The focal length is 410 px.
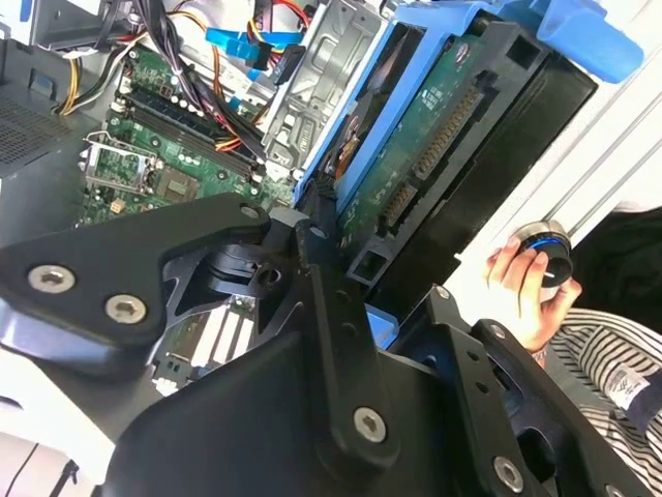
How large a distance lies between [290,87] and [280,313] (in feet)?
0.679

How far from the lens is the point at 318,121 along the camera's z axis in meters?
0.280

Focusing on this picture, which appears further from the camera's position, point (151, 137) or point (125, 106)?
point (151, 137)

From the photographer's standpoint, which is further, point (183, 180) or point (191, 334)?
point (191, 334)

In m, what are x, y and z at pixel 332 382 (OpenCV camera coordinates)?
(0.001, 0.022, 0.066)

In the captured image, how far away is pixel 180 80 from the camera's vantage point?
1.101ft

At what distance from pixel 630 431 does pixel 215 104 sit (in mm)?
758

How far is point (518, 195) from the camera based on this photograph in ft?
1.545

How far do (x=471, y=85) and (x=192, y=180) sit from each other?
0.399 meters

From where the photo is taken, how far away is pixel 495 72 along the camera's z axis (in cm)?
9.5

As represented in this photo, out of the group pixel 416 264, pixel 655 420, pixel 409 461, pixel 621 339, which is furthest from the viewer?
pixel 621 339

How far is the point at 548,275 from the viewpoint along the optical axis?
0.464m

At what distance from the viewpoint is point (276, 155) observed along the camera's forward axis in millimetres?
289

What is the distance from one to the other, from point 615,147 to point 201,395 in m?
0.515

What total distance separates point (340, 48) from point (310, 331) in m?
0.226

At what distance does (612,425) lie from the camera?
644 millimetres

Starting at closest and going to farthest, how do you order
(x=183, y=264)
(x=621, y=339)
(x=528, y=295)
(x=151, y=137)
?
1. (x=183, y=264)
2. (x=151, y=137)
3. (x=528, y=295)
4. (x=621, y=339)

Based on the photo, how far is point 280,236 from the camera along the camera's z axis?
4.62 inches

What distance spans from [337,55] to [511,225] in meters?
0.330

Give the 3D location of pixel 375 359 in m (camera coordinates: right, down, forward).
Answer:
(0.009, 0.021, 0.076)

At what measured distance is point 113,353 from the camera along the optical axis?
6.0 cm

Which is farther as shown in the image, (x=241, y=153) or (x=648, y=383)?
(x=648, y=383)

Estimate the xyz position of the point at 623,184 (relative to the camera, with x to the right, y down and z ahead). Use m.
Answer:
(0.332, -0.070, 0.457)
